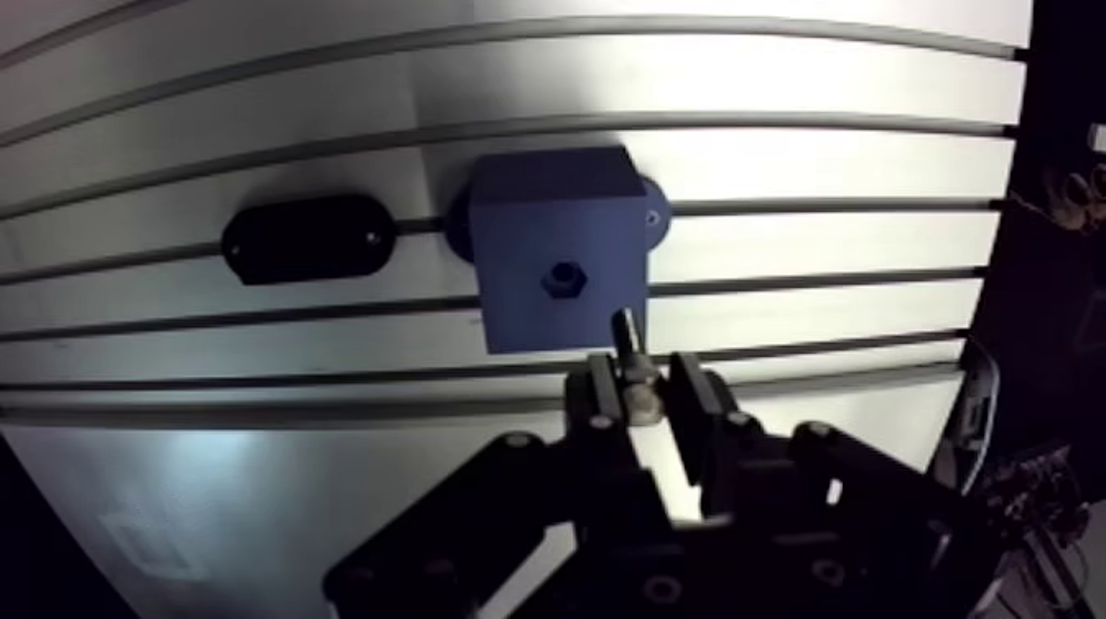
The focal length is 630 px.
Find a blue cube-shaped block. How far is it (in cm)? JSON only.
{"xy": [558, 204], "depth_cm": 25.7}
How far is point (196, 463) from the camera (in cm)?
42.3
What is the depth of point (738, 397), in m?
0.39
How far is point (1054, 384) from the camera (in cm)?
164.7
